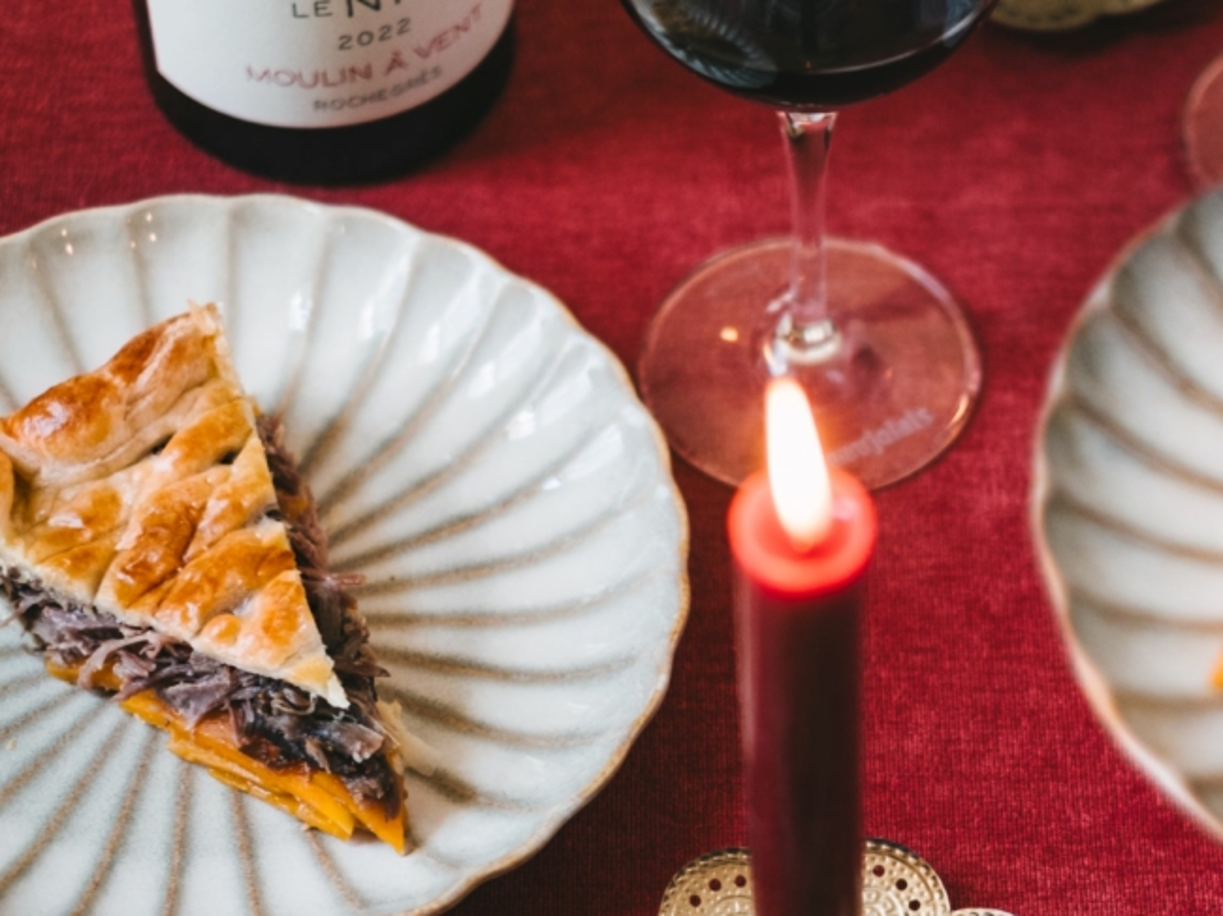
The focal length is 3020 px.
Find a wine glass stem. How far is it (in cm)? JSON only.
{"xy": [808, 245], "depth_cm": 69.8}
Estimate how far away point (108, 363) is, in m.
0.68
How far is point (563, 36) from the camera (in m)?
0.79
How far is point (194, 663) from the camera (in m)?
0.67
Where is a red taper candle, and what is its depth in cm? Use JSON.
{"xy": [802, 719], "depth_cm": 50.9}
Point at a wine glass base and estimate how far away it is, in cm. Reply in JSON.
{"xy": [845, 386], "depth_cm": 72.1}
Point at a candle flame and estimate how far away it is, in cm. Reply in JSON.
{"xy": [796, 465], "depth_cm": 47.6}
